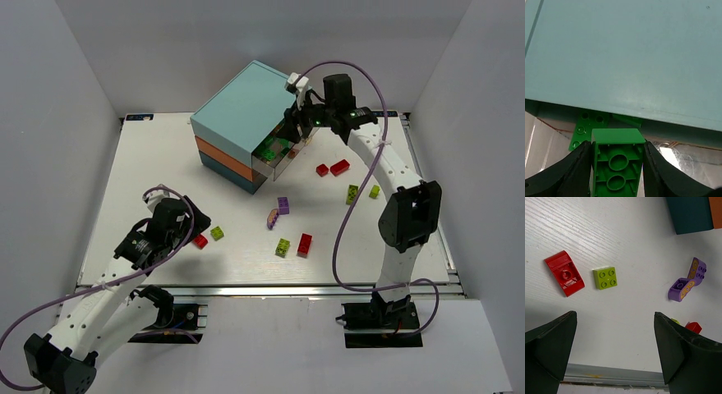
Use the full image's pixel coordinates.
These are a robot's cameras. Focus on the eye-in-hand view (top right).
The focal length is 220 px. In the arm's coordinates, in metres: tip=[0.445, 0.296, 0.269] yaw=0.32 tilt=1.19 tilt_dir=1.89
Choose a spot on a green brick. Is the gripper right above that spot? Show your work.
Green brick: pixel (615, 177)
Where the gripper would land: (617, 146)
Offset right in the picture ≈ -0.001 m
Offset up in the picture ≈ -0.021 m
Picture right, in the arm's axes = (cos(yaw), sin(yaw)) = (cos(0.32), sin(0.32)) = (0.949, 0.315)
Picture up, in the arm's axes = (-sin(yaw), cos(yaw)) = (-0.315, 0.949)
Move = offset right * picture right + offset up * picture up = -0.001 * (0.949, 0.315) + (-0.021) * (-0.315, 0.949) = (0.006, -0.020) m
Target = tip + move = (0.445, 0.296) + (0.006, -0.020) = (0.451, 0.276) m
Length of the move = sqrt(0.006^2 + (-0.020)^2) = 0.021 m
Lined up (within 0.02 m)? 0.021 >= 0.02, so no
